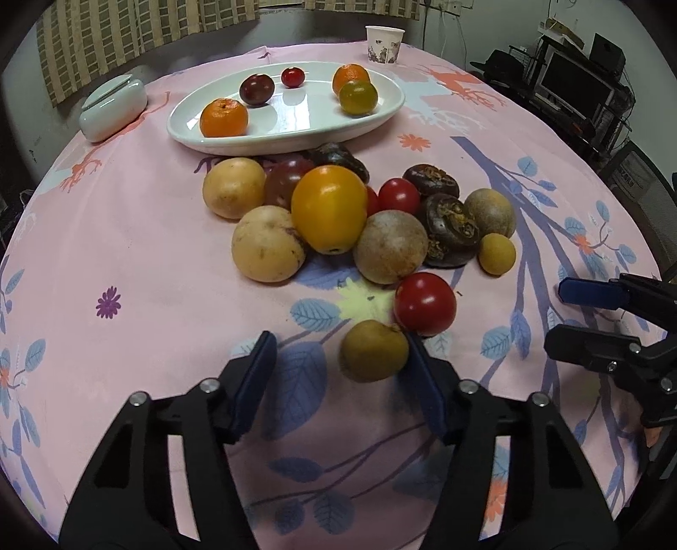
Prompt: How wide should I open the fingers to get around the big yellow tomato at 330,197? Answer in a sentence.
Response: My estimate is 3.6 centimetres.

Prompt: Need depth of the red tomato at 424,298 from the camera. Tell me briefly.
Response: About 11.2 centimetres from the camera.

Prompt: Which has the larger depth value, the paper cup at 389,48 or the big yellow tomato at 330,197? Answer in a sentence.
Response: The paper cup is further.

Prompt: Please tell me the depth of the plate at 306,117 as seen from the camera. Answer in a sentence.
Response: It's about 23.5 centimetres away.

